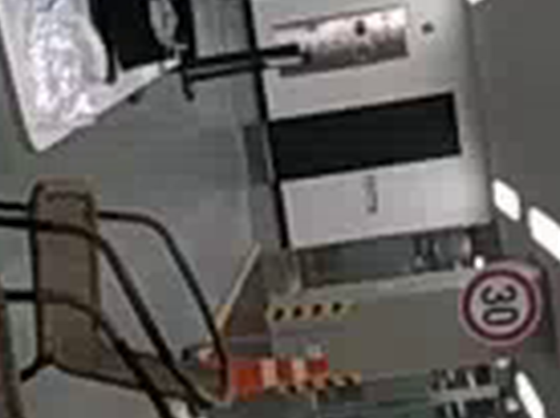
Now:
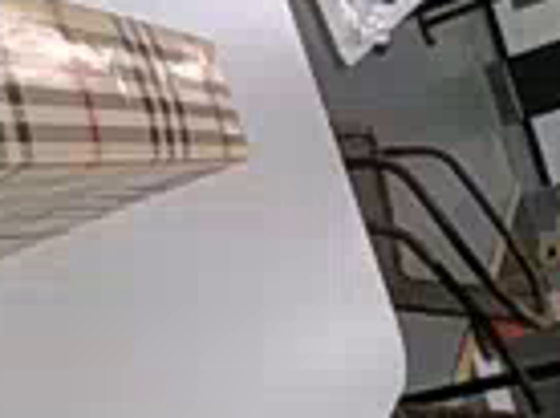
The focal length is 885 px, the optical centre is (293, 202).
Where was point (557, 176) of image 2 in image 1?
[297, 241]
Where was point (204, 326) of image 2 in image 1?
out of view
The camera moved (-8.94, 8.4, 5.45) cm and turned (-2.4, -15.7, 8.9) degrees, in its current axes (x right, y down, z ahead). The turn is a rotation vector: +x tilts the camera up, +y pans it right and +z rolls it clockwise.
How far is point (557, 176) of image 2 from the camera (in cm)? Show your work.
Same point in image 1: (297, 241)
Lens distortion: small
Corrected for the turn = (297, 241) rotated by (2.4, 15.7, -8.9) degrees = (548, 184)
Shift in x = 548 - 557 = -9 px, too small to triangulate
Depth ≈ 761.4 cm
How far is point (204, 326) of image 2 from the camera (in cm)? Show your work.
Same point in image 1: out of view, so can't triangulate
Depth ≈ 42.0 cm
